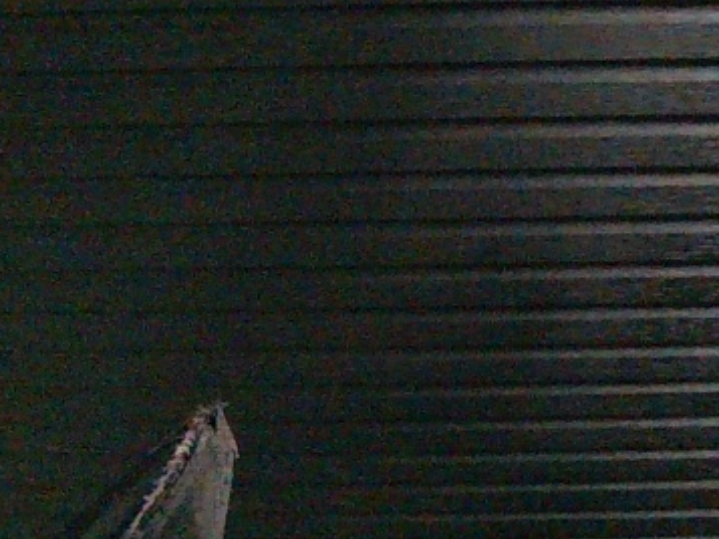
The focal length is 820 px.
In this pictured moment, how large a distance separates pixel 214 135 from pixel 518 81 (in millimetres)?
119

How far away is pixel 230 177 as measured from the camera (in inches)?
13.16

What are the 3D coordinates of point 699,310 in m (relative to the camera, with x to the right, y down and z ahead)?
(0.151, 0.019, 0.341)

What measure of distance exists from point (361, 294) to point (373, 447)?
92 mm

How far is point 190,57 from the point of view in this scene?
30.7 centimetres

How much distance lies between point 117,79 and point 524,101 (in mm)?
153

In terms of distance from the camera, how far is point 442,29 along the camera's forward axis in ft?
0.95

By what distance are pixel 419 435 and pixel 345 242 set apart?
4.50 inches

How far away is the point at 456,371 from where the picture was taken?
37.5cm

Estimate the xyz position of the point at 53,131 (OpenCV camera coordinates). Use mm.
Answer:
(-118, -54, 333)

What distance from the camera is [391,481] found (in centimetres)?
41.8

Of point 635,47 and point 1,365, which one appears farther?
point 1,365

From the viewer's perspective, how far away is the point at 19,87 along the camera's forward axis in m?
0.32

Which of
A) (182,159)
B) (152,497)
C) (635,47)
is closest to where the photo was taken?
(152,497)

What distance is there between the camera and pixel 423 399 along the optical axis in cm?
38.6

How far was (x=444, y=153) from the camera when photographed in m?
0.32

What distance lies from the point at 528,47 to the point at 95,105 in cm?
16.6

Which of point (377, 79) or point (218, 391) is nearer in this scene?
point (377, 79)

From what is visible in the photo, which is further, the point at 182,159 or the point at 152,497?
the point at 182,159

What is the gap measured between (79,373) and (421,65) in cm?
22.0

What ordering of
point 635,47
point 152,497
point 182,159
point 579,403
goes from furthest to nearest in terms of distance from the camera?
point 579,403 → point 182,159 → point 635,47 → point 152,497

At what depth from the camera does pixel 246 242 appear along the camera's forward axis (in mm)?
348

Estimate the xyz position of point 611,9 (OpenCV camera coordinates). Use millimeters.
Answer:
(90, -94, 278)
